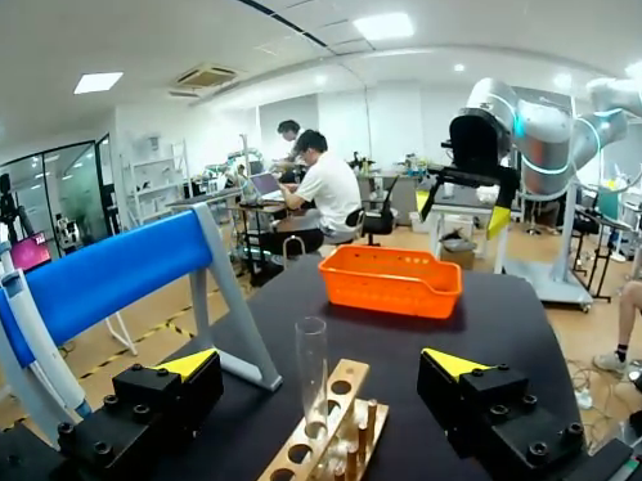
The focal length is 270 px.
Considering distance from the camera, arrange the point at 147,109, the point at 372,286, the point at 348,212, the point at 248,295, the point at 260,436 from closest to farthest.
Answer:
the point at 260,436 < the point at 372,286 < the point at 348,212 < the point at 248,295 < the point at 147,109

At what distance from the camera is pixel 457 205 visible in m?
1.594

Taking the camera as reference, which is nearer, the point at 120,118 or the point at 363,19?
the point at 363,19

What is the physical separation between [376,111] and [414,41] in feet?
6.925

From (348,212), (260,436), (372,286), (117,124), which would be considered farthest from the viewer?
(117,124)

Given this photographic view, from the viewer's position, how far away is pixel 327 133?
5.515 metres

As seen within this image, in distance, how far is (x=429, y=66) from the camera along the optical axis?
11.289ft

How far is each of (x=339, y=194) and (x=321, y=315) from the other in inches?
60.67

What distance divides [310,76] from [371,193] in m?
2.293

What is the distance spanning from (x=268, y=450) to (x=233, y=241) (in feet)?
11.528

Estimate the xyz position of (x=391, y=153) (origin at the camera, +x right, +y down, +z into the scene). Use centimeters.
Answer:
(135.6, -167.4, 494.6)

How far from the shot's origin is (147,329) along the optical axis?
1.750 m

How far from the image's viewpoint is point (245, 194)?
2.631 m

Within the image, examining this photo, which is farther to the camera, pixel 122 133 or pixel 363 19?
pixel 122 133

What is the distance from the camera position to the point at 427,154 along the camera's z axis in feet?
15.475

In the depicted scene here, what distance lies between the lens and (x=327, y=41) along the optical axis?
112.08 inches

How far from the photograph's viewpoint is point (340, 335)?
18.86 inches

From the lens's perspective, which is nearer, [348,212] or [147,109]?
[348,212]

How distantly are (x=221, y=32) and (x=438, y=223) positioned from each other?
289.3 cm

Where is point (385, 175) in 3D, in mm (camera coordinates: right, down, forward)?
(982, -997, 4021)

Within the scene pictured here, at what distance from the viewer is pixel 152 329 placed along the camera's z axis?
5.759ft

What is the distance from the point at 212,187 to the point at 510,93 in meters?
3.980

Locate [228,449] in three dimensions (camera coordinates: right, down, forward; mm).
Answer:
(-115, 259, 252)
